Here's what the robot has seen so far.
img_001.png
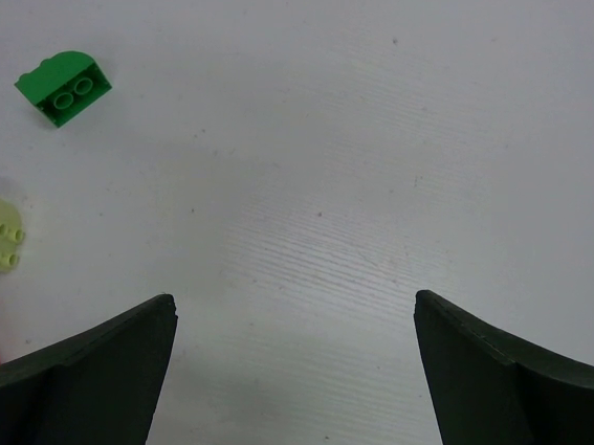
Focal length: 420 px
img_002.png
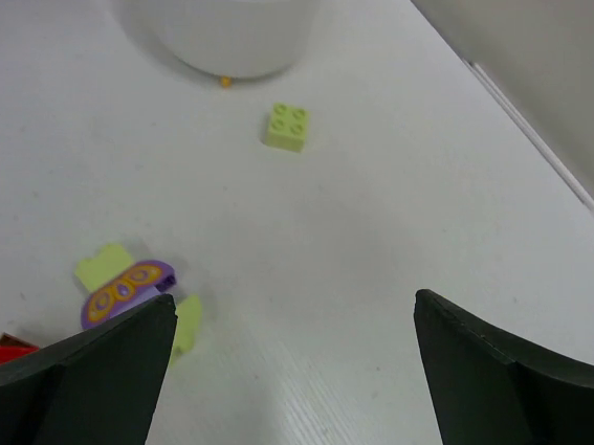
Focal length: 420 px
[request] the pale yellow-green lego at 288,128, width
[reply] about 34 millimetres
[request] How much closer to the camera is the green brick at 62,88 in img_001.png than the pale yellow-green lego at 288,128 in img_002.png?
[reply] 81 millimetres
